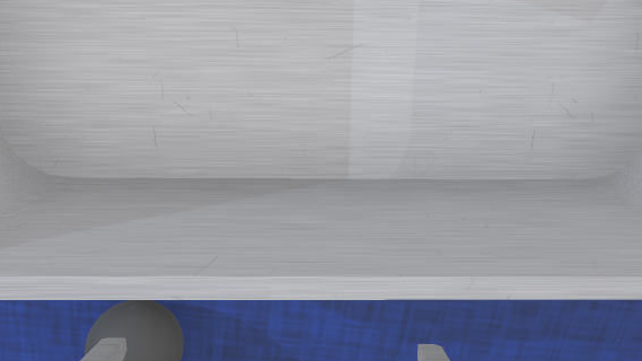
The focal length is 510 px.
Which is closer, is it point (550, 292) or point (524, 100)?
point (550, 292)

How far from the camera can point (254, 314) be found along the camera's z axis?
0.786 feet

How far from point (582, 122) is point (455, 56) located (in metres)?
0.06

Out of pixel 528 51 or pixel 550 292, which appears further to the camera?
pixel 528 51

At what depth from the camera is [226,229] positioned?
6.57 inches

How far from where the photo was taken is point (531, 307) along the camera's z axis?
0.24 meters

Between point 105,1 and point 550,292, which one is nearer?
point 550,292

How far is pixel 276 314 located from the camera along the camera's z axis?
0.24 m

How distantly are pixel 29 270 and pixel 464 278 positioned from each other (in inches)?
4.69

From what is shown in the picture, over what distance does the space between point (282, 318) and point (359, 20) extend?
137mm

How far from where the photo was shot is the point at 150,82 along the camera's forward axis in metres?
0.20

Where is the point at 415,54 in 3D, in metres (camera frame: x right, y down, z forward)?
(0.036, -0.048, 0.198)

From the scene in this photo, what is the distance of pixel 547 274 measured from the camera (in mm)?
143

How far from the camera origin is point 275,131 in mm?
207

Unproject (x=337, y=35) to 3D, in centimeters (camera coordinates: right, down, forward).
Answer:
(0.6, -5.5, 19.5)

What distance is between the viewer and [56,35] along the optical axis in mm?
192

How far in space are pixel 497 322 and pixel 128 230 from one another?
0.17 metres
